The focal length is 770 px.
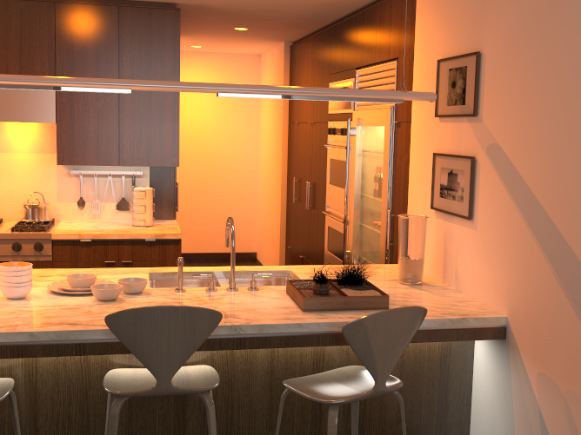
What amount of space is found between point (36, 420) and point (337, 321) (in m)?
1.32

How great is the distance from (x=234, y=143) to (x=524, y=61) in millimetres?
6866

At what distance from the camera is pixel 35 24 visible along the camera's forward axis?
5574mm

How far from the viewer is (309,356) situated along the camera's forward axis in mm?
3447

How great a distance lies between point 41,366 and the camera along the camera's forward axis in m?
3.22

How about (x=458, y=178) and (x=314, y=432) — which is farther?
(x=458, y=178)

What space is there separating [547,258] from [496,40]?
3.42 ft

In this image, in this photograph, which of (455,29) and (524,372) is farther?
(455,29)

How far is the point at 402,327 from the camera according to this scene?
287cm

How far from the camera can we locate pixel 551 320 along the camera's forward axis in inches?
115

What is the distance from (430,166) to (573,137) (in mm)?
1405

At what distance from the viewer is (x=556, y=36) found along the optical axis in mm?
2897

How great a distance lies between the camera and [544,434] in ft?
9.78

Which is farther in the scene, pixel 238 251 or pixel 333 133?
pixel 238 251

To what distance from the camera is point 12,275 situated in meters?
3.37

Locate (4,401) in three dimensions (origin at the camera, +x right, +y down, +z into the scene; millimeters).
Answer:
(-1173, 758, 3212)

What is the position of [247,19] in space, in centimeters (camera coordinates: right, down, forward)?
(-36, -167, 653)

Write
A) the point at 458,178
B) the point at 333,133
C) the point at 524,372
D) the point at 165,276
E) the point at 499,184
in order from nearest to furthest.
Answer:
the point at 524,372, the point at 499,184, the point at 458,178, the point at 165,276, the point at 333,133

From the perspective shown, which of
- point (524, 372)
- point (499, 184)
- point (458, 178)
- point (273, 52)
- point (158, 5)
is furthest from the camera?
point (273, 52)

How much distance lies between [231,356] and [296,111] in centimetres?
479

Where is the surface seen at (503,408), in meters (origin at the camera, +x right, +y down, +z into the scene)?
(0.92, 0.83, 3.32)

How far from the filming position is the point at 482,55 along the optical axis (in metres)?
3.53

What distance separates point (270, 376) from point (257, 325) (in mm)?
451
